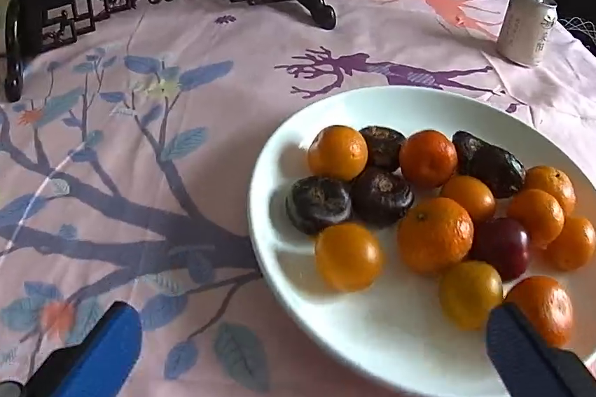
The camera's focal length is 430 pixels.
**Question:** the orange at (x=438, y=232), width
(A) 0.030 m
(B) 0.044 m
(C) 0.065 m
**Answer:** B

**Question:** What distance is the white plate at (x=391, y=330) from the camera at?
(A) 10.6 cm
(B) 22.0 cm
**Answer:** B

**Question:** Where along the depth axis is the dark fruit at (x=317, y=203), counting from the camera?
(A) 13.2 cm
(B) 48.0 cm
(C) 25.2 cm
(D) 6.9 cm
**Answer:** C

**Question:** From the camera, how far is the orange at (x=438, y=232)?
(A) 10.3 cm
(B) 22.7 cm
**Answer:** B

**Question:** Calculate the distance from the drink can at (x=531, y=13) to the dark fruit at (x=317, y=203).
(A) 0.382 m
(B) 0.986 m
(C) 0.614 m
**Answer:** A

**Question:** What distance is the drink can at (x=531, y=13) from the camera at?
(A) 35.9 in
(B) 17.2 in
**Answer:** B

